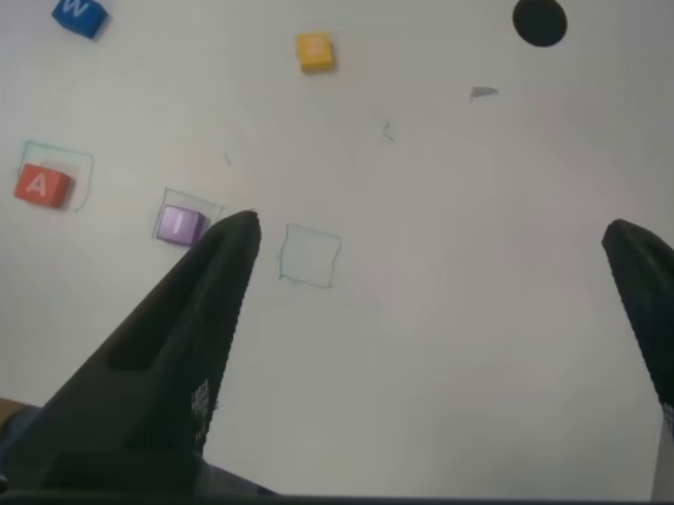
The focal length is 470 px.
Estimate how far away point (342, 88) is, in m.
0.443
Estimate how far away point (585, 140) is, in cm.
46.8
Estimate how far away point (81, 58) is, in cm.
41.5
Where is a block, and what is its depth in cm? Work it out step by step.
Position in the image: (42, 187)
Edge pixels: (37, 203), (48, 169)
Apparent size = √((48 − 37)² + (203 − 169)²) = 36 px
True size ≈ 3.0 cm
Distance from the camera = focal length × true size ÷ apparent size = 470 × 3.0 ÷ 36 = 39.2 cm
